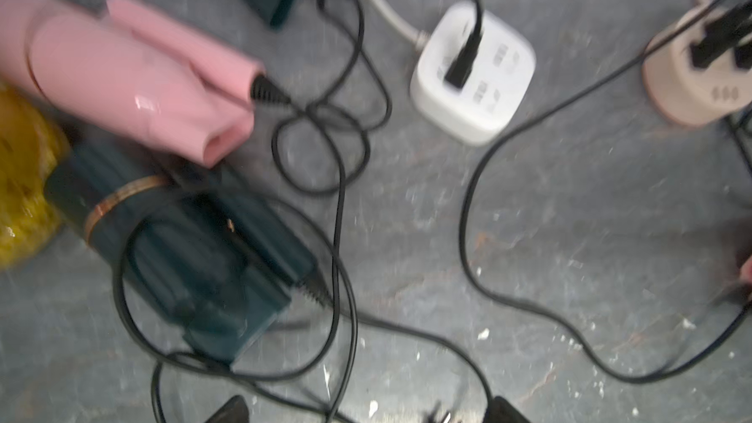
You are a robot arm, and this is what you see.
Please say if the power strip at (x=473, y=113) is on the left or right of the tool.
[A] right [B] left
A
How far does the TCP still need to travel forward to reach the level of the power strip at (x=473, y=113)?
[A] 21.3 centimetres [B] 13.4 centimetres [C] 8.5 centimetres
A
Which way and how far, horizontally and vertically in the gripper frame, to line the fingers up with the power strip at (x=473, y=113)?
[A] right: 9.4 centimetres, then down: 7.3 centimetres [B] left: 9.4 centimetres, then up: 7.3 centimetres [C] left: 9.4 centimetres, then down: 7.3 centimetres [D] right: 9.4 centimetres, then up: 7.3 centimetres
D
